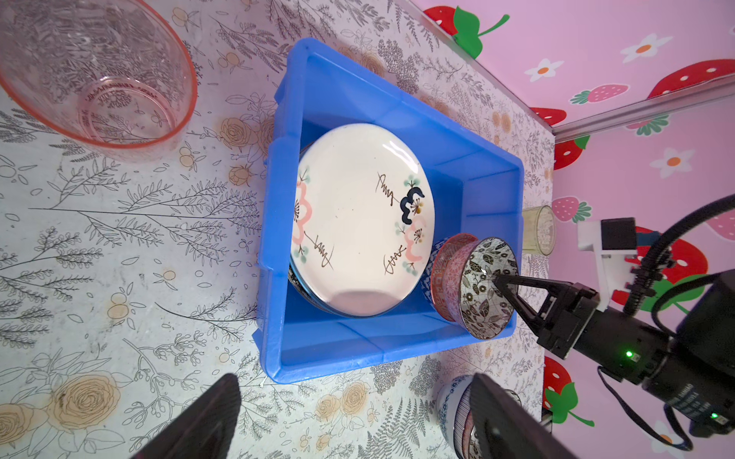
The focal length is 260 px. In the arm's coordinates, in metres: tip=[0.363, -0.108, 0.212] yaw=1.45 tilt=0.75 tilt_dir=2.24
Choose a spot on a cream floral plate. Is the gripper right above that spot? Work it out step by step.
Cream floral plate: pixel (354, 222)
Spot straight below the gripper: (271, 323)
Error right in the picture ~ 0.110 m
Error up in the picture ~ 0.078 m
Picture right, in the arm's axes = (cos(yaw), sin(yaw)) = (cos(1.45), sin(1.45)) = (0.121, 0.993)
Picture up, in the arm's axes = (-sin(yaw), cos(yaw)) = (-0.993, 0.121)
Move = error right * picture right + error up * picture up = 0.110 * (0.121, 0.993) + 0.078 * (-0.993, 0.121) = (-0.064, 0.119) m
New position = tip + move = (0.363, -0.108) + (-0.064, 0.119) = (0.299, 0.011) m
Distance to move = sqrt((-0.064)**2 + 0.119**2) = 0.135 m
Lined up (within 0.02 m)? 0.135 >= 0.02, so no
